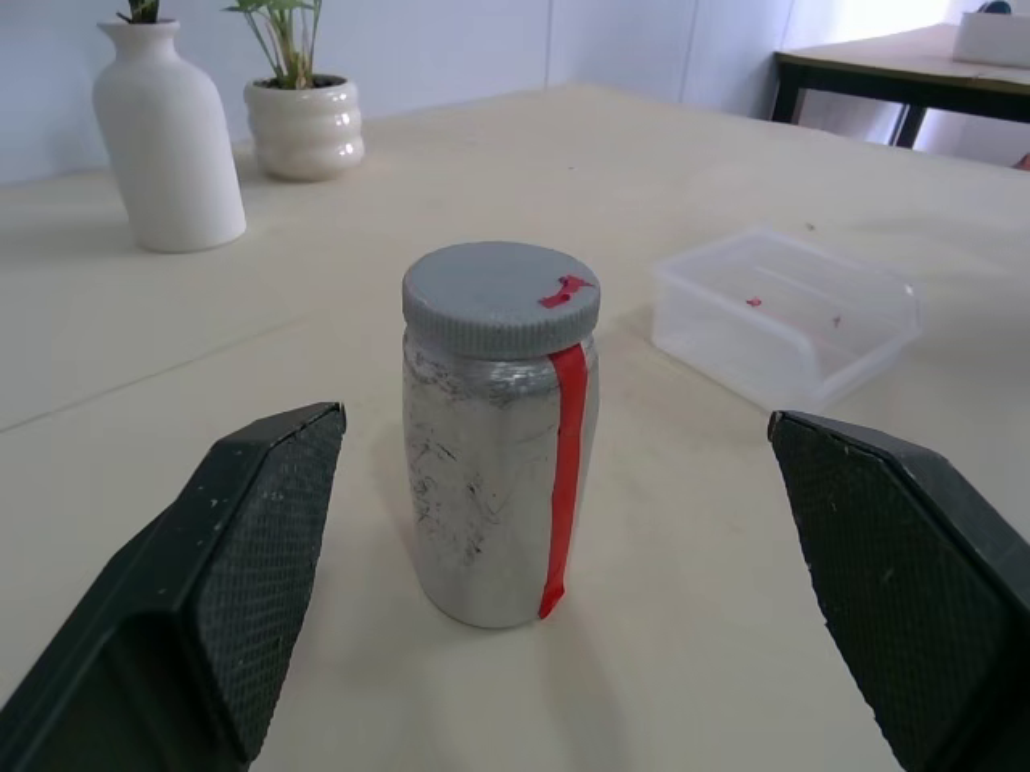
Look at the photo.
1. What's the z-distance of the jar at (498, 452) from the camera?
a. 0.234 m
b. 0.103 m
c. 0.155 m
c. 0.155 m
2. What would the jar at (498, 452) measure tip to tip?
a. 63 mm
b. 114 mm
b. 114 mm
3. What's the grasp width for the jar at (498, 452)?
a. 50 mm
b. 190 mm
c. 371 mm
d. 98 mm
a. 50 mm
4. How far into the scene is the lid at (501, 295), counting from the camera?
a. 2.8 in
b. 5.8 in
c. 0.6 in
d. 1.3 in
b. 5.8 in
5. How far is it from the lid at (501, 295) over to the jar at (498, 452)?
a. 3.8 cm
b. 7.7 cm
a. 3.8 cm
